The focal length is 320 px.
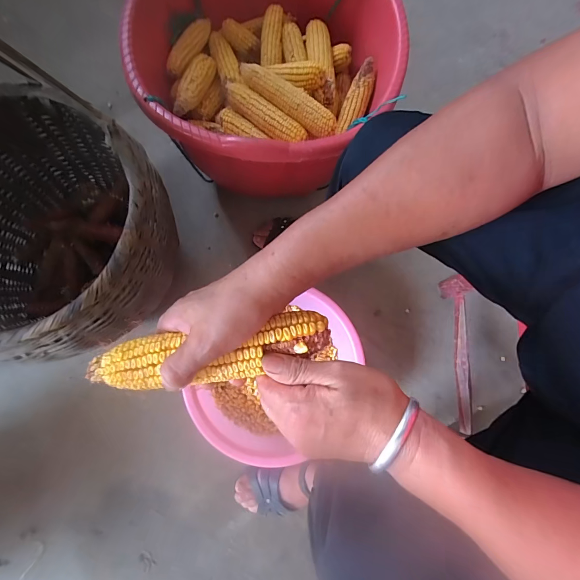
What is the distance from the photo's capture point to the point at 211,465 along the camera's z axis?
65.7 centimetres

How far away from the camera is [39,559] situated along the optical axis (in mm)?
609

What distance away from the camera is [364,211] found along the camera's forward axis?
22.6 cm

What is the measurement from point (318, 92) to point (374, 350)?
551 millimetres

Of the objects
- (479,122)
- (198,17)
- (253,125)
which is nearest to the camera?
(479,122)

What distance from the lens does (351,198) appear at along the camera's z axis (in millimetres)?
230

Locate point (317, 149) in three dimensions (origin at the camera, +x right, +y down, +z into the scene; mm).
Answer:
(42, -216, 487)

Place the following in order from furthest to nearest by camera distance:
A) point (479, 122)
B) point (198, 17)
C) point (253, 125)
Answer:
1. point (198, 17)
2. point (253, 125)
3. point (479, 122)

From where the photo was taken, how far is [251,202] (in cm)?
79.2

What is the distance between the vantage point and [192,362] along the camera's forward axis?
0.220 metres

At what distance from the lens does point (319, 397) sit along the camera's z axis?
0.746 ft

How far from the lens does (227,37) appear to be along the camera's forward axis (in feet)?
2.127

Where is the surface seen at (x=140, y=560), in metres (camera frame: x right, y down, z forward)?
(-0.292, 0.527, 0.615)

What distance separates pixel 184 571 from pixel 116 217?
70.8 cm

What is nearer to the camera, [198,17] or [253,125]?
[253,125]

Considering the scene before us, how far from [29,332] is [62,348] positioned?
59 mm

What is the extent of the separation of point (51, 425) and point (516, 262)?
852 mm

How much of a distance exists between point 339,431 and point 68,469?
0.690 metres

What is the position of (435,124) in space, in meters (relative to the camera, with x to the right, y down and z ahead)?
(0.104, -0.118, 0.226)

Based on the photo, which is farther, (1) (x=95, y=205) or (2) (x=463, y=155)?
(1) (x=95, y=205)

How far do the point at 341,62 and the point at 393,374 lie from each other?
0.685m

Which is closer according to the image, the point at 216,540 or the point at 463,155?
the point at 463,155

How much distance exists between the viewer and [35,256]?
680 mm
